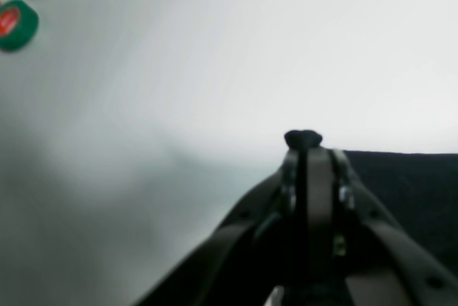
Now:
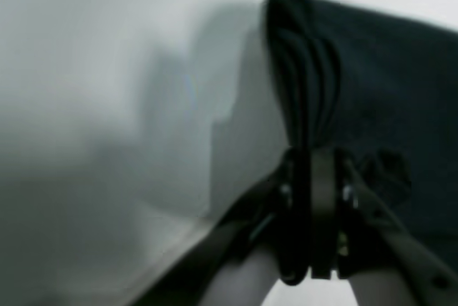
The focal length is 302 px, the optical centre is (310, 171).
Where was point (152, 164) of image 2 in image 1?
[168, 250]
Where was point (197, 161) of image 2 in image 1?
[196, 242]
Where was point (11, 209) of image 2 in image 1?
[88, 293]
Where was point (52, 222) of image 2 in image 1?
[112, 300]
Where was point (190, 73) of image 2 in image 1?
[184, 176]
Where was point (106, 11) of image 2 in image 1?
[127, 142]
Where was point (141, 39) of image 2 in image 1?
[150, 158]
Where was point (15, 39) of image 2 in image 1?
[77, 175]
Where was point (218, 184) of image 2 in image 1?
hidden
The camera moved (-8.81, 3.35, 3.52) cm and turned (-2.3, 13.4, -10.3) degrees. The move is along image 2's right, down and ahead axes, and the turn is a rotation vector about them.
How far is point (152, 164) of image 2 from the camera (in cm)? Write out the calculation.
Match in image 1: (168, 250)
Lens distortion: small
Corrected for the turn = (168, 250) rotated by (2.3, -13.4, 10.3) degrees = (58, 211)
Disparity in x = 58 − 152 = -94 px
Pixels from centre = 58 − 310 = -252 px
Depth = (focal length × move right − pixels from centre × move ahead) ÷ disparity = (302 × (-8.81) − (-252) × 3.52) ÷ (-94) = (-2660.62 − (-887.04)) ÷ (-94) = -1773.58 ÷ (-94) = 18.9 cm
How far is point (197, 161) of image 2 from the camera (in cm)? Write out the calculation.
Match in image 1: (196, 242)
Lens distortion: small
Corrected for the turn = (196, 242) rotated by (2.3, -13.4, 10.3) degrees = (96, 207)
Disparity in x = 96 − 197 = -101 px
Pixels from centre = 96 − 310 = -214 px
Depth = (focal length × move right − pixels from centre × move ahead) ÷ disparity = (302 × (-8.81) − (-214) × 3.52) ÷ (-101) = (-2660.62 − (-753.28)) ÷ (-101) = -1907.34 ÷ (-101) = 18.9 cm
